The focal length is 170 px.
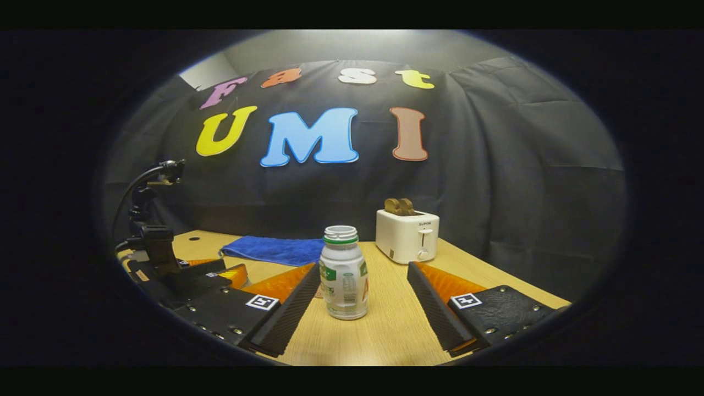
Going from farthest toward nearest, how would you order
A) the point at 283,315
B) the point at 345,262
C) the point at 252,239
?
the point at 252,239 > the point at 345,262 > the point at 283,315

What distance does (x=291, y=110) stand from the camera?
487 mm

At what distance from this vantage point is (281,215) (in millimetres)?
565

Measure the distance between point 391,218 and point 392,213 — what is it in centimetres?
5.3

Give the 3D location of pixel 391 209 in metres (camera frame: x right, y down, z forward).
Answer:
(0.109, -0.007, 0.461)

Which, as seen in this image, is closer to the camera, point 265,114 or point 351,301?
point 351,301

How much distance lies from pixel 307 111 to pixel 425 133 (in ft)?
1.484

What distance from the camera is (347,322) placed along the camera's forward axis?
0.637ft

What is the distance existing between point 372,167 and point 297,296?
1.680 ft

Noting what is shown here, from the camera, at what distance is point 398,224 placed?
373 millimetres

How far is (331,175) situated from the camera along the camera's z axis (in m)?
0.538

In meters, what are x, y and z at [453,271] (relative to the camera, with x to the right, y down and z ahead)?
(0.241, 0.164, 0.313)

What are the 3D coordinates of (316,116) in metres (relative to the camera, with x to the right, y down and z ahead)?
(-0.130, -0.388, 0.492)

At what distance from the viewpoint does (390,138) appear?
0.512 meters

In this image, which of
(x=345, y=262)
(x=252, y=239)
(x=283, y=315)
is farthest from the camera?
(x=252, y=239)

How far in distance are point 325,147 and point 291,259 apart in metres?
0.413

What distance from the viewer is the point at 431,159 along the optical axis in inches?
20.75

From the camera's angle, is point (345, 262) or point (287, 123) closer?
point (345, 262)

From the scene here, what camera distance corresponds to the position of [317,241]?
1.595ft

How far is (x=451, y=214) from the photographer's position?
56.0cm

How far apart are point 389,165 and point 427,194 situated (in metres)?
0.179

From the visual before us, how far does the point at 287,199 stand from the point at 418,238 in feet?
1.451

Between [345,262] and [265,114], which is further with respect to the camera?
[265,114]
